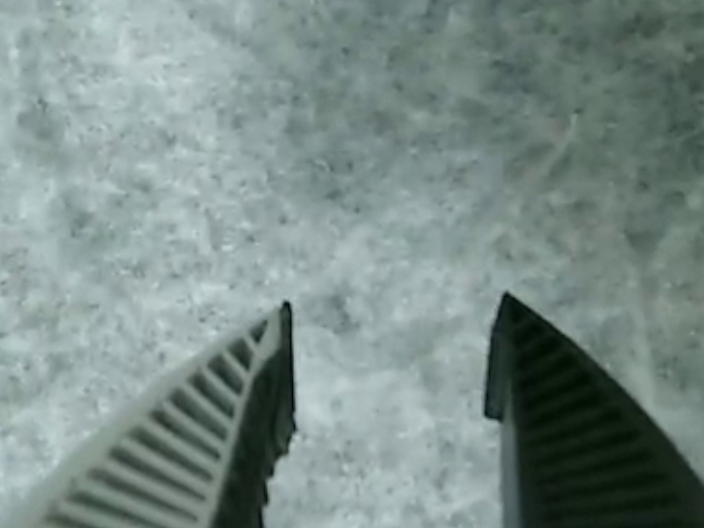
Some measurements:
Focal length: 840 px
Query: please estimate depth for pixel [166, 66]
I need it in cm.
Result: 14.1 cm
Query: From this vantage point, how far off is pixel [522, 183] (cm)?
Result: 14.6 cm
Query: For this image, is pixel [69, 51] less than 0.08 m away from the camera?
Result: no
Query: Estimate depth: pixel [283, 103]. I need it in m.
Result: 0.144 m
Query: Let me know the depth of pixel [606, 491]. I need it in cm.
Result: 9.2 cm
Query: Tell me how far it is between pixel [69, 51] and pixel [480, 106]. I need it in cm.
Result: 7.0 cm
